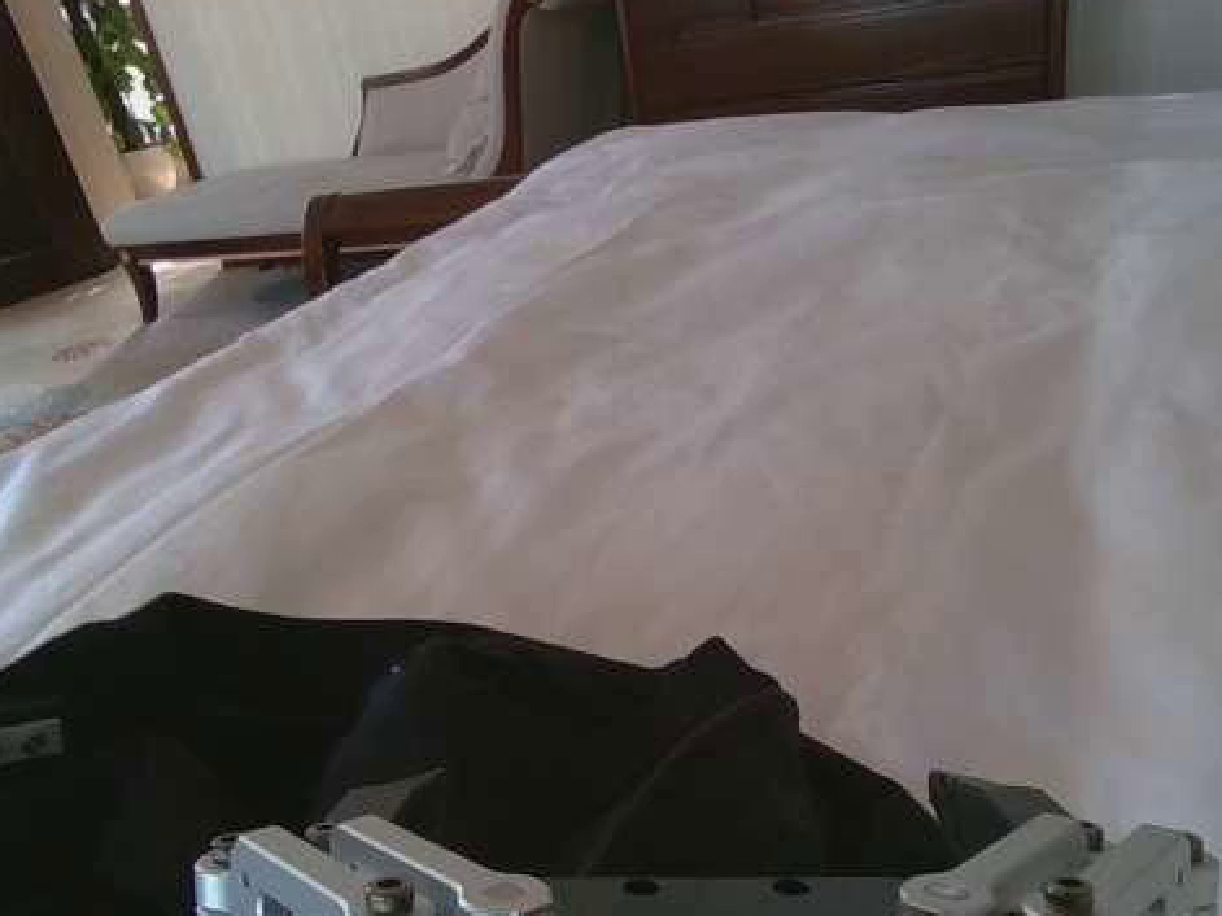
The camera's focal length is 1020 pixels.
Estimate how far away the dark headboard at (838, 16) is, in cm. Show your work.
True span ~ 111.4 cm
Edges: (621, 28), (1064, 5)
Span in the image = sqrt((1064 - 621)**2 + (28 - 5)**2) = 444 px
Distance from the camera = focal length * true span / span in the image = 1020 * 111.4 / 444 = 255.9 cm
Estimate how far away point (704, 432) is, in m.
0.51
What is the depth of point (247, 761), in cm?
28.0
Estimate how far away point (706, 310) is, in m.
0.67
